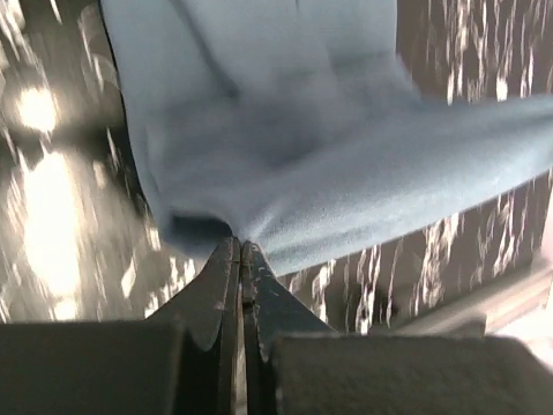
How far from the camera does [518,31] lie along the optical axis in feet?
1.643

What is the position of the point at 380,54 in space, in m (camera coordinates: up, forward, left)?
(0.125, 0.369, -0.085)

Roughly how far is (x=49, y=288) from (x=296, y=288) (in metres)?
0.198

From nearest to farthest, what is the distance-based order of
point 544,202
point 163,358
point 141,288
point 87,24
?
point 163,358 → point 87,24 → point 141,288 → point 544,202

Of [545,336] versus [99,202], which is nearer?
[99,202]

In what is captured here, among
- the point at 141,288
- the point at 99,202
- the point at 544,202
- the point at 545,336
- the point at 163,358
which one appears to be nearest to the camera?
the point at 163,358

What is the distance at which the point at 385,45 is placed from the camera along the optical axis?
1.214 feet

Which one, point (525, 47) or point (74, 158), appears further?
point (525, 47)

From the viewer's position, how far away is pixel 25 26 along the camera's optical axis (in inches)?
8.44

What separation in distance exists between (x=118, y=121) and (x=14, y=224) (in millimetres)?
80

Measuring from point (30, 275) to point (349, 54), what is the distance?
0.271 metres

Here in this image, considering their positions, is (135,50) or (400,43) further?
(400,43)

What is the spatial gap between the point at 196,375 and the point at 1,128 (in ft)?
0.744

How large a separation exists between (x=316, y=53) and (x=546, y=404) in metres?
0.320

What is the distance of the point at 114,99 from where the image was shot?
0.251 metres

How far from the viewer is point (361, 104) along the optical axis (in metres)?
0.347

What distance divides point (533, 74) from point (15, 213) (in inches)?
22.38

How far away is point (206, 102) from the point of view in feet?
0.936

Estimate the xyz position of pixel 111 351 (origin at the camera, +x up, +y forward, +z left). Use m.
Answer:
(-0.011, 0.033, 0.012)

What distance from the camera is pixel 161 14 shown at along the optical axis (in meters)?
0.252

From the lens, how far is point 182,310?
86 mm

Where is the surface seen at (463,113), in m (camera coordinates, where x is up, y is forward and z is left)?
(0.052, 0.254, -0.104)

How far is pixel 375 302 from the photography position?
18.10 inches
